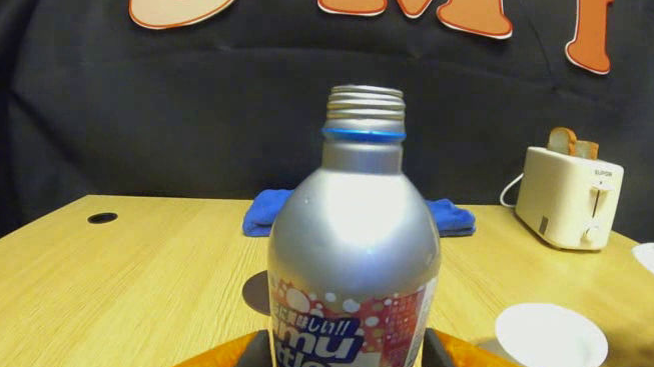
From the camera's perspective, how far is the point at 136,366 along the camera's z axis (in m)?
0.166

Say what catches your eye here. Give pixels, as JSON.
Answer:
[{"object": "teacup", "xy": [551, 341]}, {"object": "water bottle", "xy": [353, 278]}]

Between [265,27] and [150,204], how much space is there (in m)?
0.394

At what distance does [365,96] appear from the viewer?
0.101m

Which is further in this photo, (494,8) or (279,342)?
(494,8)

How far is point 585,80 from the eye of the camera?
486 mm

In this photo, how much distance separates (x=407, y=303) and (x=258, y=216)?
36.7 centimetres

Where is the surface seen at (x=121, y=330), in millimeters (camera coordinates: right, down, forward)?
(-175, 135, 201)

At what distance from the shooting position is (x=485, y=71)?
1.707 ft

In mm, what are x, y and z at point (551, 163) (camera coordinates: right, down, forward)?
(362, -44, 428)

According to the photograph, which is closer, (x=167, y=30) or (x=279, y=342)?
(x=279, y=342)

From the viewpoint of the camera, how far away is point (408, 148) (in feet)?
1.827

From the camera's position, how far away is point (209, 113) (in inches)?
19.62

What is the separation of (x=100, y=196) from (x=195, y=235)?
0.954 feet

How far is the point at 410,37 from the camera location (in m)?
0.485

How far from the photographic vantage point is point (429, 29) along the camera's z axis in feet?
1.579

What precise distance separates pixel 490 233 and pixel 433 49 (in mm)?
369
